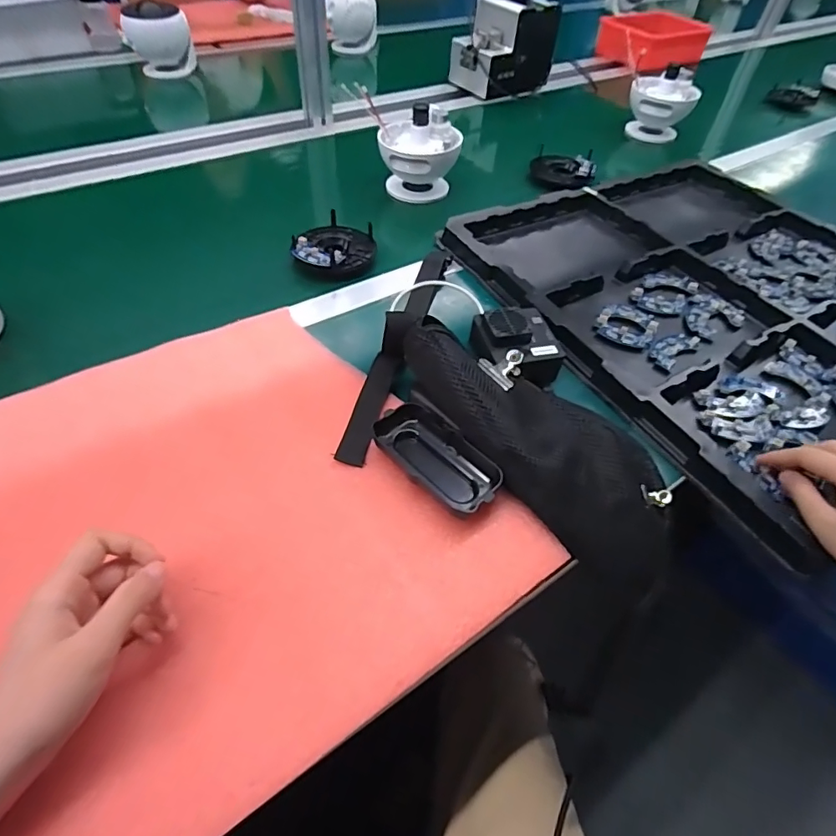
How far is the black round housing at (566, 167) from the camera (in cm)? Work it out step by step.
Edges: (529, 168), (596, 171)
Real size ~ 10.8 cm
Apparent size = sqrt((596 - 529)**2 + (171 - 168)**2) = 67 px
Focal length ~ 500 px
Depth = focal length * real size / apparent size = 500 * 10.8 / 67 = 80.6 cm
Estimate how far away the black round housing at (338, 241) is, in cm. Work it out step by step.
Edges: (290, 247), (376, 247)
Real size ~ 10.5 cm
Apparent size = 376 - 290 = 86 px
Depth = focal length * real size / apparent size = 500 * 10.5 / 86 = 61.0 cm
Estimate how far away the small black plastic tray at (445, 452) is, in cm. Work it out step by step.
Edges: (387, 412), (488, 503)
Real size ~ 11.0 cm
Apparent size = sqrt((488 - 387)**2 + (503 - 412)**2) = 136 px
Depth = focal length * real size / apparent size = 500 * 11.0 / 136 = 40.4 cm
